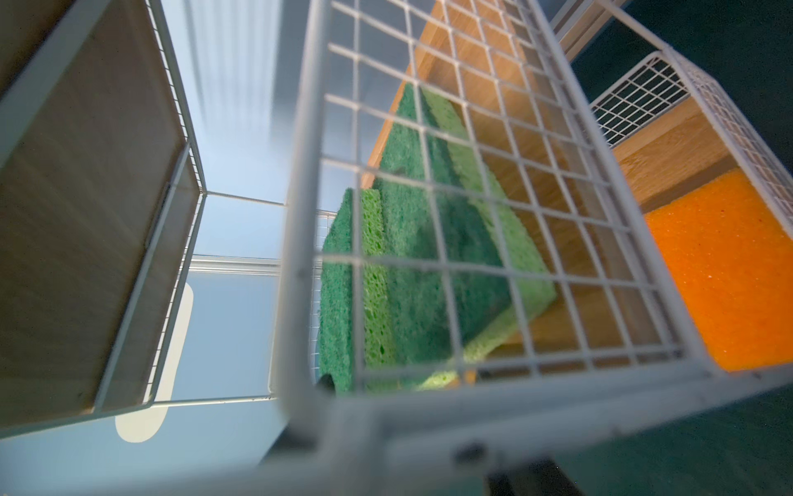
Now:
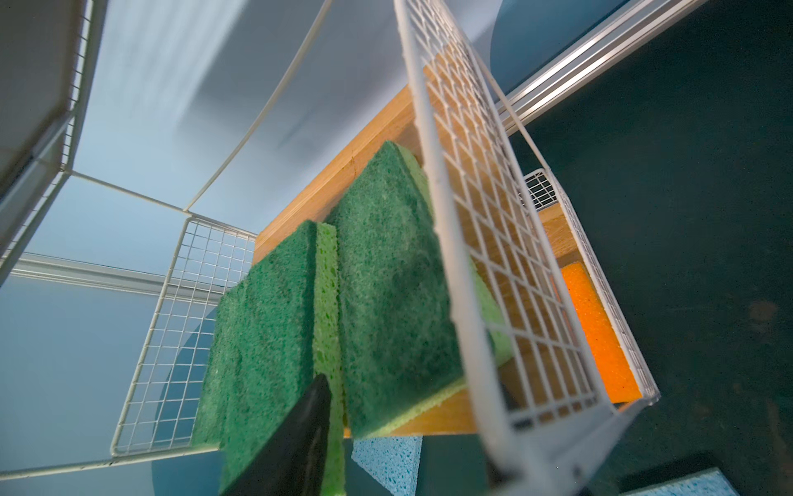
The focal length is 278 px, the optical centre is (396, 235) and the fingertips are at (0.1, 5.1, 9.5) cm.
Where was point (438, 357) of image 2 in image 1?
[457, 308]
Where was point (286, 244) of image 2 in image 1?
[339, 216]
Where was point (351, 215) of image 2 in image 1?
[387, 174]
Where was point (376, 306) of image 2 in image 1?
[409, 262]
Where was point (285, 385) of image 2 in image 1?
[342, 341]
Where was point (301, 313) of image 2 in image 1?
[347, 276]
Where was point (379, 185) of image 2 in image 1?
[404, 135]
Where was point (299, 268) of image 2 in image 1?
[345, 235]
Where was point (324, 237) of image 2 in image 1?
[366, 202]
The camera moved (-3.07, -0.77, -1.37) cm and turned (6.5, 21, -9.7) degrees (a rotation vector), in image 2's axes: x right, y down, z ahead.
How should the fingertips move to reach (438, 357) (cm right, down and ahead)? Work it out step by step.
Same point in image 1: (457, 308)
Lens distortion: small
Without the rotation = (457, 308) rotated by (-6.5, -21, 9.7) degrees = (338, 344)
Shift in x = 338 - 438 = -100 px
Pixels from centre = 338 - 396 = -58 px
Depth = (focal length · move right - pixels from centre · move ahead) / shift = (278 · (-3.07) - (-58) · (-1.37)) / (-100) = (-853.46 - 79.46) / (-100) = -932.92 / (-100) = 9.3 cm
Right of the camera ≈ 1.4 cm
Down from the camera ≈ 3.8 cm
Offset = (right, down, depth) - fingertips = (1.4, 3.8, 9.3) - (0.1, 5.1, 9.5) = (1.3, -1.3, -0.2) cm
Is that point where the fingertips would close? maybe
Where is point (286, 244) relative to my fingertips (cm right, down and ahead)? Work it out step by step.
Same point in image 1: (339, 216)
Lens distortion: small
Without the rotation = (339, 216) rotated by (-6.5, -21, 9.7) degrees = (221, 227)
Shift in x = 221 - 286 = -65 px
Pixels from centre = 221 - 396 = -175 px
Depth = (focal length · move right - pixels from centre · move ahead) / shift = (278 · (-3.07) - (-175) · (-1.37)) / (-65) = (-853.46 - 239.75) / (-65) = -1093.21 / (-65) = 16.8 cm
Right of the camera = (x - centre x) · depth / focal length = (286 - 396) · 16.8 / 278 = -6.6 cm
Down from the camera = (y - centre y) · depth / focal length = (244 - 235) · 16.8 / 278 = 0.5 cm
Offset = (right, down, depth) - fingertips = (-6.6, 0.5, 16.8) - (0.1, 5.1, 9.5) = (-6.7, -4.6, 7.3) cm
Is that point where the fingertips would close? no
